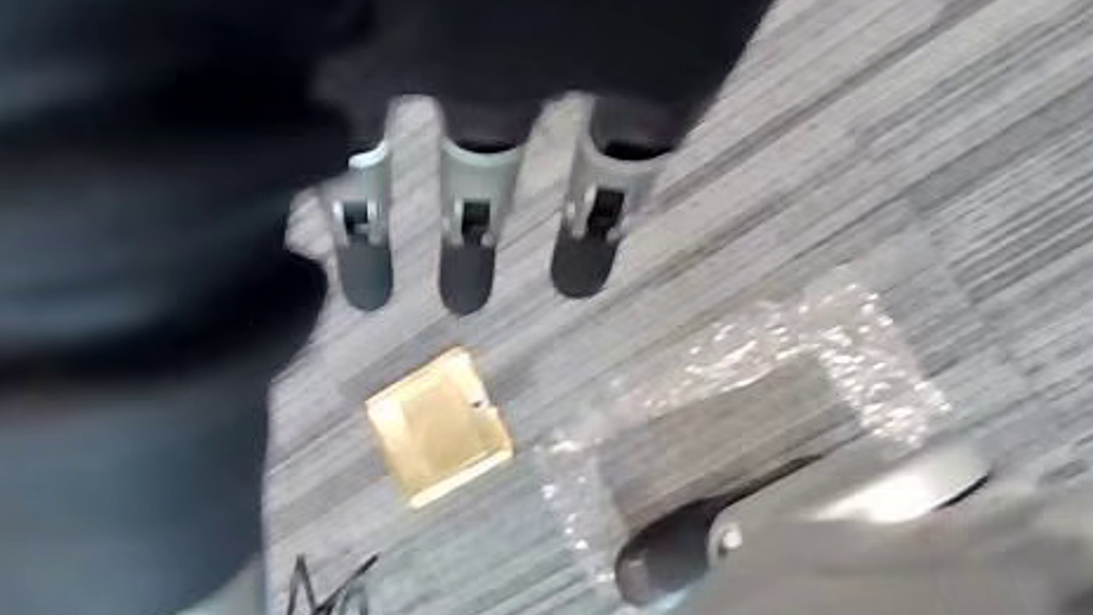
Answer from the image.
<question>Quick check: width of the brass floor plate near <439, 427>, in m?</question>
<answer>About 0.109 m.</answer>
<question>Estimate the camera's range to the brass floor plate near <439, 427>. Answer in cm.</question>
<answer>The brass floor plate near <439, 427> sits about 65.0 cm away.</answer>
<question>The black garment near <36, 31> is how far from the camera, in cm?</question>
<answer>Depth: 4.0 cm.</answer>
